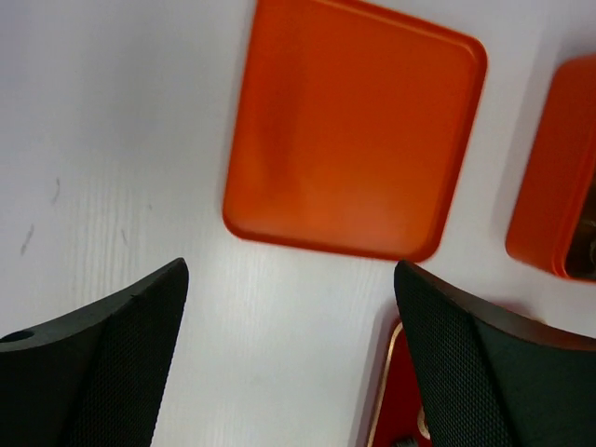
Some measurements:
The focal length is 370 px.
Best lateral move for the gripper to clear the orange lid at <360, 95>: left.
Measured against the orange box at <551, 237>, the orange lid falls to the left in the image.
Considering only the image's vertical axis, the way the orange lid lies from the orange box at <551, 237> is up.
